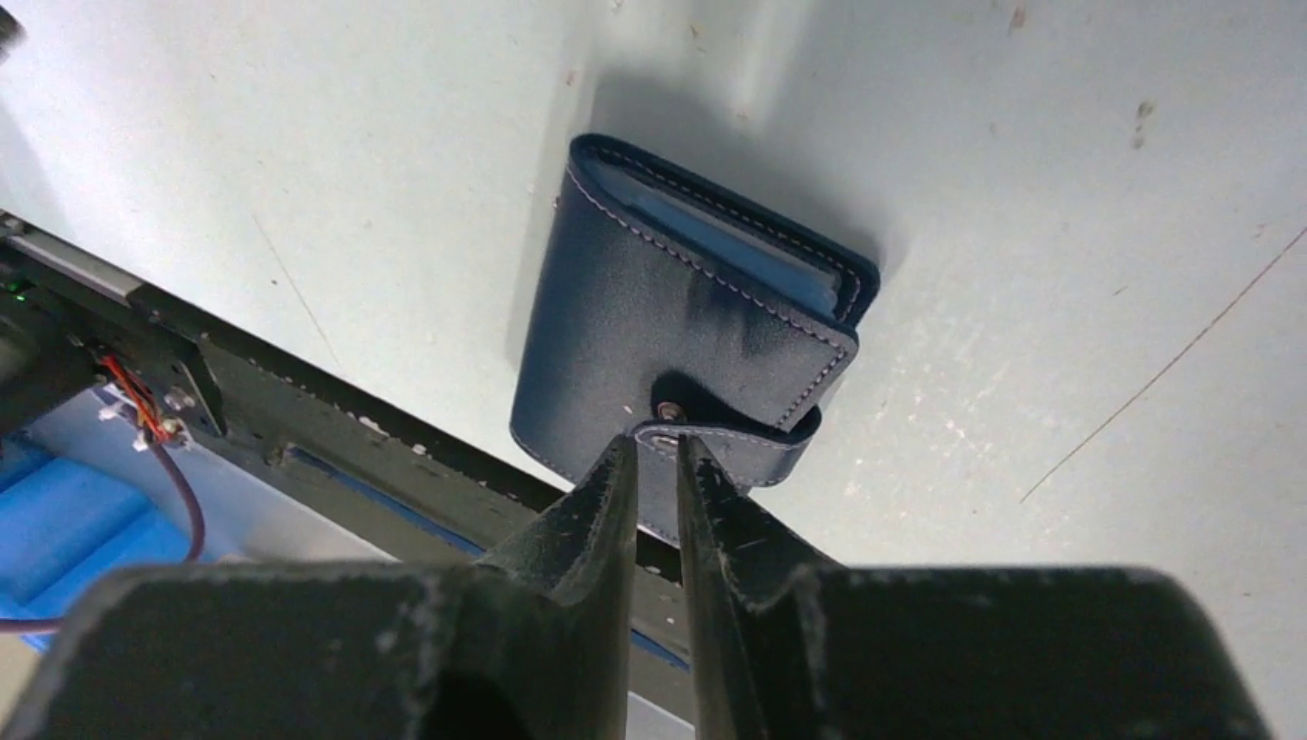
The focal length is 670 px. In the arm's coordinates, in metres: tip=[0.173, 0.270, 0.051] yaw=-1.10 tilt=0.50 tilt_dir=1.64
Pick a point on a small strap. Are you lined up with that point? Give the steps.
Small strap: pixel (755, 455)
Going straight down, the gripper lands at: (697, 390)
Gap right in the picture: about 0.016 m
Gap up in the picture: about -0.016 m
Picture right, in the arm's axes = (cos(yaw), sin(yaw)) = (cos(-1.10), sin(-1.10)) = (0.454, -0.891)
Picture up, in the arm's axes = (-sin(yaw), cos(yaw)) = (0.891, 0.454)
Move = gap right * picture right + gap up * picture up = 0.016 * (0.454, -0.891) + (-0.016) * (0.891, 0.454) = (-0.007, -0.022) m
Target = tip + move = (0.173, 0.270) + (-0.007, -0.022) = (0.166, 0.248) m
Length of the move = sqrt((-0.007)^2 + (-0.022)^2) = 0.023 m
Lined up (within 0.02 m)? 0.023 >= 0.02, so no
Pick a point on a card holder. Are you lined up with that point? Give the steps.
Card holder: pixel (700, 307)
Going straight down, the gripper lands at: (697, 390)
Gap right in the picture: about -0.001 m
Gap up in the picture: about 0.025 m
Picture right, in the arm's axes = (cos(yaw), sin(yaw)) = (cos(-1.10), sin(-1.10)) = (0.454, -0.891)
Picture up, in the arm's axes = (-sin(yaw), cos(yaw)) = (0.891, 0.454)
Move = gap right * picture right + gap up * picture up = -0.001 * (0.454, -0.891) + 0.025 * (0.891, 0.454) = (0.022, 0.012) m
Target = tip + move = (0.173, 0.270) + (0.022, 0.012) = (0.195, 0.282) m
Length of the move = sqrt(0.022^2 + 0.012^2) = 0.025 m
Lined up (within 0.02 m)? 0.025 >= 0.02, so no
